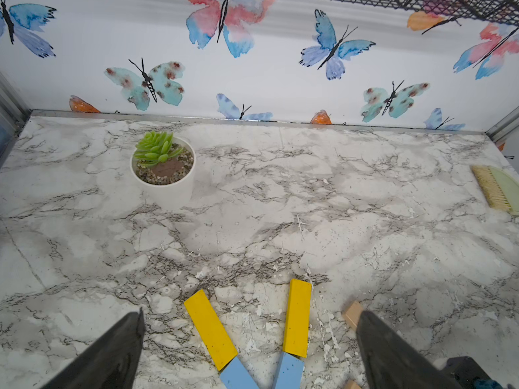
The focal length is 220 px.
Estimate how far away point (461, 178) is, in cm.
51.4
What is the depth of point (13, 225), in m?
0.336
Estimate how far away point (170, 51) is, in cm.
41.1
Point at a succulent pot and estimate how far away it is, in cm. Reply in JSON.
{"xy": [173, 194], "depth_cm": 33.6}
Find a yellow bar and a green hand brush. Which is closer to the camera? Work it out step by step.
Yellow bar: at (212, 333), depth ≈ 29.2 cm
Green hand brush: at (509, 197), depth ≈ 48.7 cm
Comparison: 29.2 < 48.7
Closer: yellow bar
